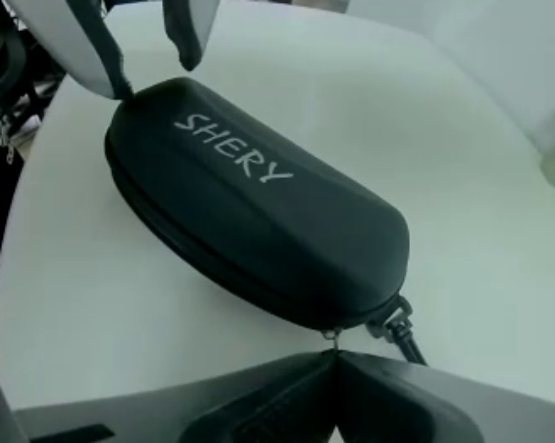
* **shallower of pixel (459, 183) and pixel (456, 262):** pixel (456, 262)
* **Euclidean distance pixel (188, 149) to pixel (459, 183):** 0.22 metres
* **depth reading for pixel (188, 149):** 0.12 metres
